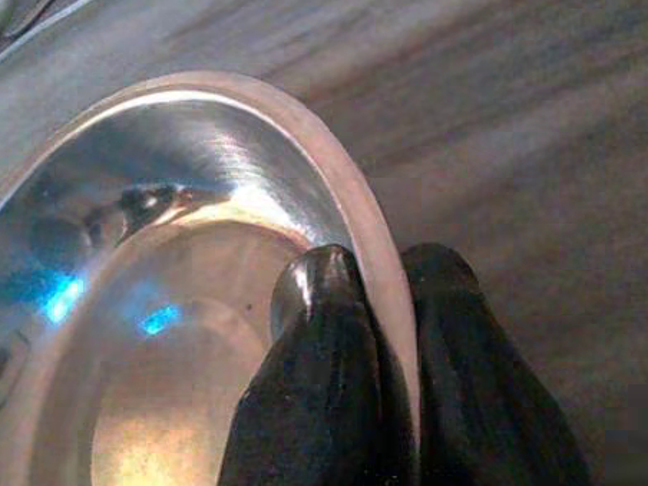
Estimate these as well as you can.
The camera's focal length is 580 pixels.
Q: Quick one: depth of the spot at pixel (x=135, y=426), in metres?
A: 0.15
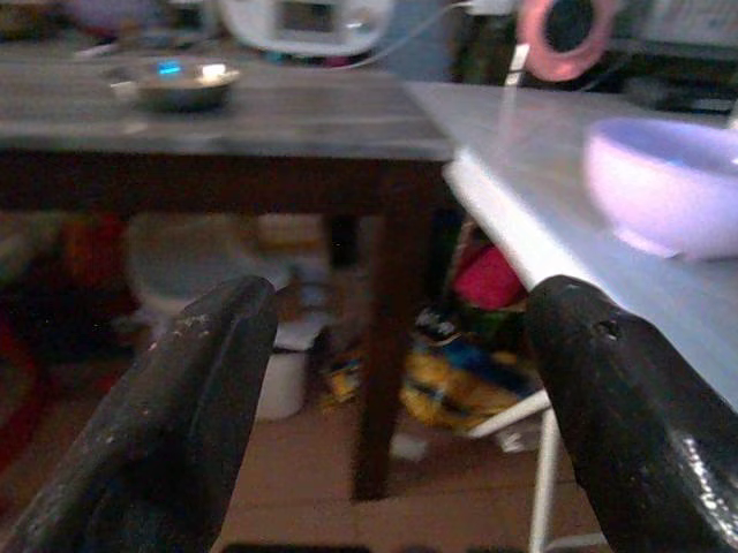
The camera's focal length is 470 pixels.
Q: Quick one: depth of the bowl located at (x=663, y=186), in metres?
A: 0.28
